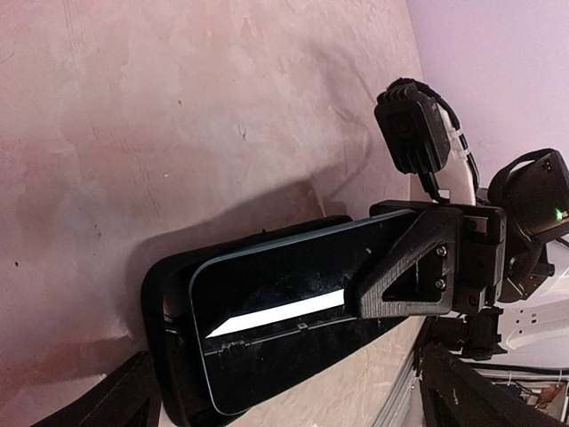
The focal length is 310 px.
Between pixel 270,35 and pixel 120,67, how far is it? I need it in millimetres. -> about 97 mm
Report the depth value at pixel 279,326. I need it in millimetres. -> about 123 mm
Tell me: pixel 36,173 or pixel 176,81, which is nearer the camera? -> pixel 36,173
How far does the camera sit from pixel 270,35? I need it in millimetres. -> about 157 mm
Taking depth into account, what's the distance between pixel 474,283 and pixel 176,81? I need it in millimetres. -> about 195 mm
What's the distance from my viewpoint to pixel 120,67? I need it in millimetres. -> about 89 mm
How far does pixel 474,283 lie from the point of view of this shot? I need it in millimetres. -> about 169 mm
